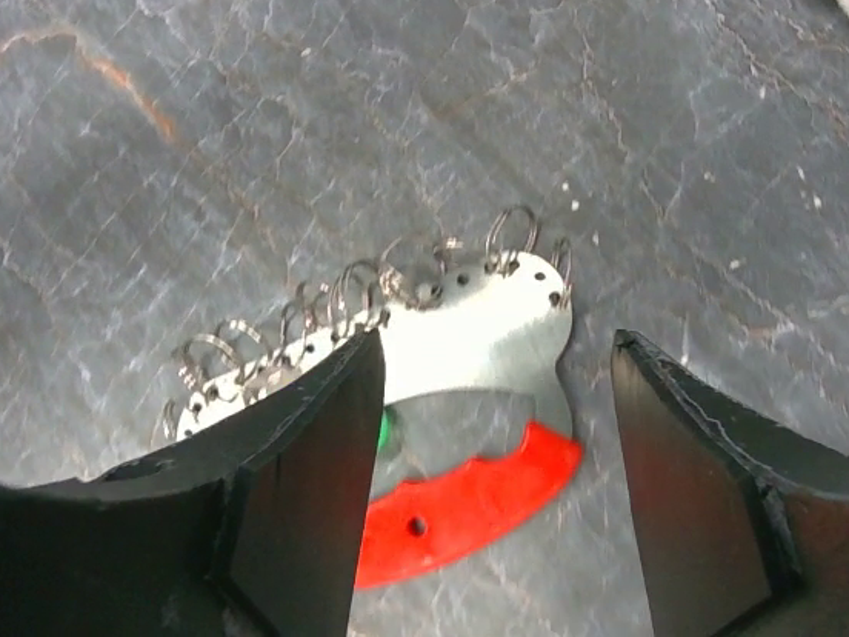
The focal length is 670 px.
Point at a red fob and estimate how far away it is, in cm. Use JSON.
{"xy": [471, 503], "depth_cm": 21.5}
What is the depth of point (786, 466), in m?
0.075
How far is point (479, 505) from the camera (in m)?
0.215
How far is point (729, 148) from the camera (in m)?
0.220
